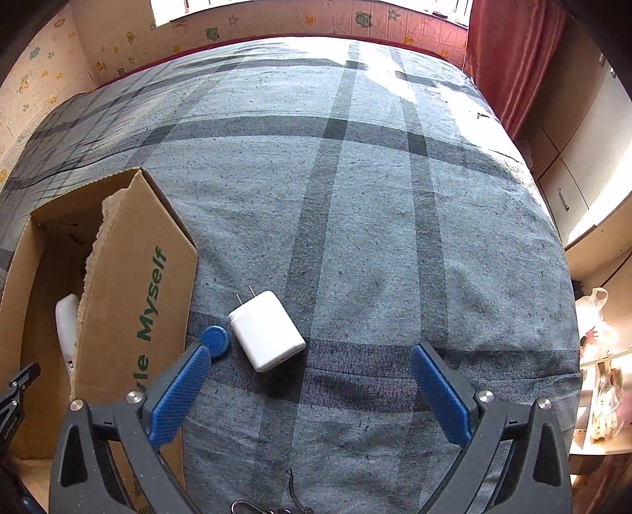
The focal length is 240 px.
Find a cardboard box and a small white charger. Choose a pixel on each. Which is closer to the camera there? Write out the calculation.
Cardboard box: pixel (110, 241), depth ~ 9.8 cm
Small white charger: pixel (262, 325), depth ~ 17.1 cm
Compare the depths: 9.8 < 17.1
Closer: cardboard box
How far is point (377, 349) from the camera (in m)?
0.178
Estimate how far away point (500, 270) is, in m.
0.201
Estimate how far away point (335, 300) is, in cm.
19.7
